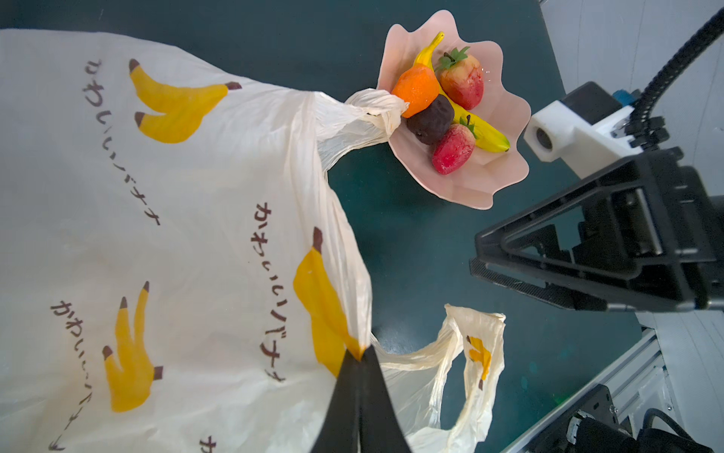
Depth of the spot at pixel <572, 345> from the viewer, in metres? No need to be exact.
0.43 m

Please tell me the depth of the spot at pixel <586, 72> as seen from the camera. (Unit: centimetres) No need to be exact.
55 cm

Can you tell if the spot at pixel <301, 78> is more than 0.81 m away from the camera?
No

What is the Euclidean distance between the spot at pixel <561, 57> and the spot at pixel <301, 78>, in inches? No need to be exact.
24 in

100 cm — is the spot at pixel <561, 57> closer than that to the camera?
Yes

